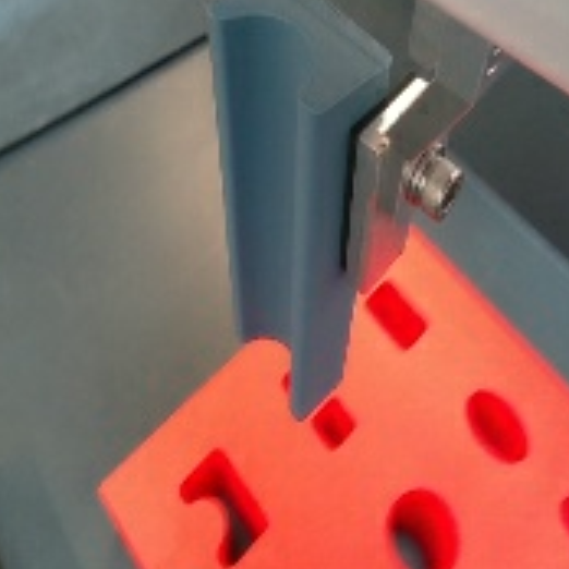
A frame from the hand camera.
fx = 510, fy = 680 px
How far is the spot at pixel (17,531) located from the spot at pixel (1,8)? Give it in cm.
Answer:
30.9
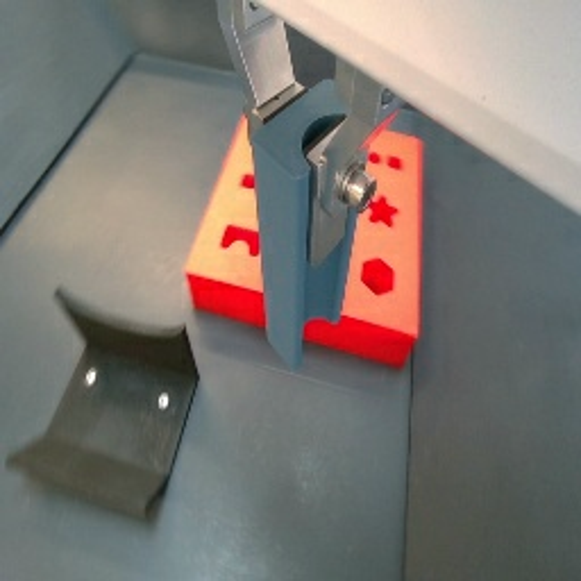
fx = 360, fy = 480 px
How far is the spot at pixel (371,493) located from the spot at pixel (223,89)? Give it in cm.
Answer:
49.6
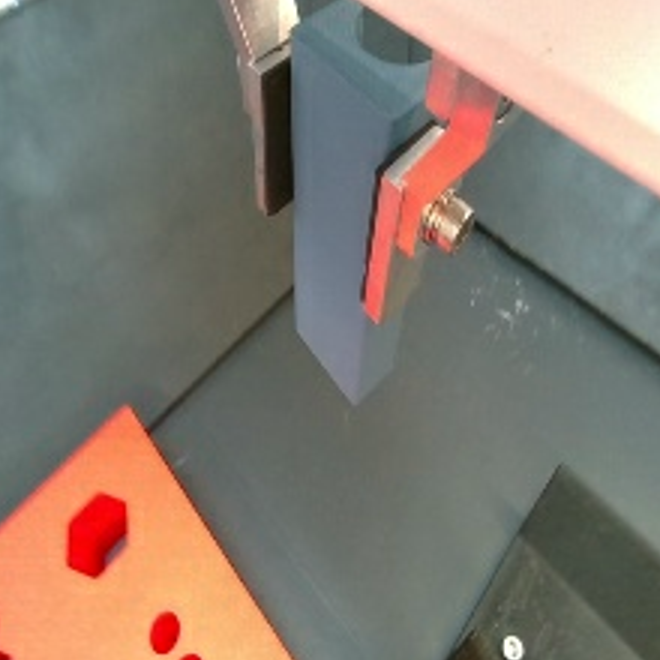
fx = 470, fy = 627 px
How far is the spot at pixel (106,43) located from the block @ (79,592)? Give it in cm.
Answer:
25.0
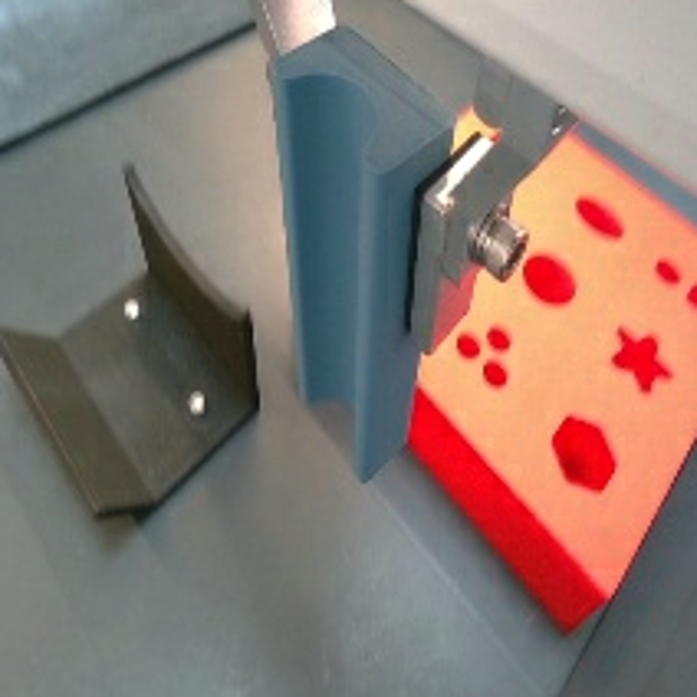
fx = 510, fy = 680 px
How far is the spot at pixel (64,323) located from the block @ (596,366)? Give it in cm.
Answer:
34.7
